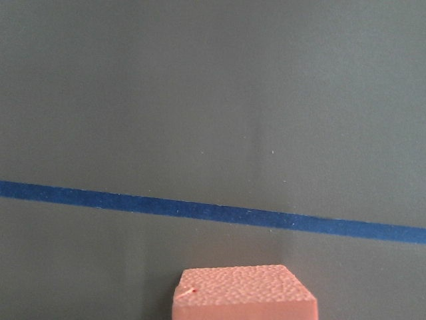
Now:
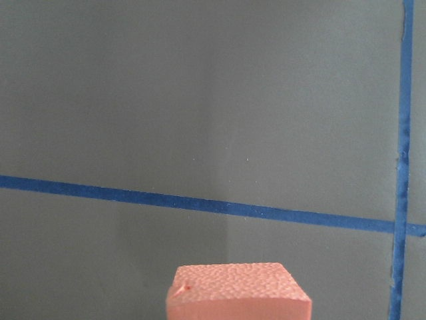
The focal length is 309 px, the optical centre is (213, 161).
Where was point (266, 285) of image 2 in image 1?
moved
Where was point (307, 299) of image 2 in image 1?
moved
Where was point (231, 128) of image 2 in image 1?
[251, 111]
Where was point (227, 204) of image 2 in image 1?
[247, 211]
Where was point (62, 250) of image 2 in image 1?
[32, 272]
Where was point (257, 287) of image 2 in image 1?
moved
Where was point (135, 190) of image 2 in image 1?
[126, 193]
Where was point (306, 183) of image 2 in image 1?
[351, 183]
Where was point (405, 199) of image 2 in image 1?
out of view
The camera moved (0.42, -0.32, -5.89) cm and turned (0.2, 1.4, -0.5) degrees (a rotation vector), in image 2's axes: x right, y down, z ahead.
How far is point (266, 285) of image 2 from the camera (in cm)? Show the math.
Same point in image 1: it moved, so can't triangulate
Depth ≈ 13.2 cm
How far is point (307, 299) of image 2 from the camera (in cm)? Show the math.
Same point in image 1: it moved, so can't triangulate
Depth ≈ 12.4 cm
